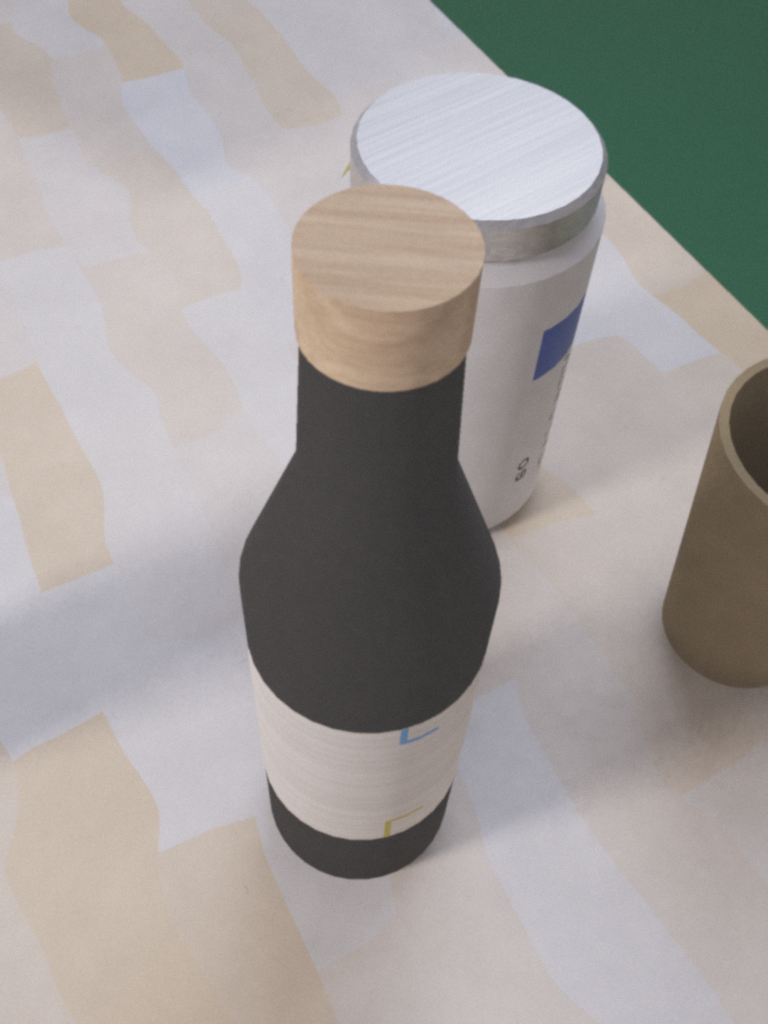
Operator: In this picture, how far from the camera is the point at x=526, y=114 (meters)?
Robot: 0.313 m.
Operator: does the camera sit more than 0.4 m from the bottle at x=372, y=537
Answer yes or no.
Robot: No.
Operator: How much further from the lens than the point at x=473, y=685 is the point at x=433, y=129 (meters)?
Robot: 0.060 m.
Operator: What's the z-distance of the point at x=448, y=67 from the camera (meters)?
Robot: 0.605 m.
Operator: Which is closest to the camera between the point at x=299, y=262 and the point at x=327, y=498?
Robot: The point at x=299, y=262.
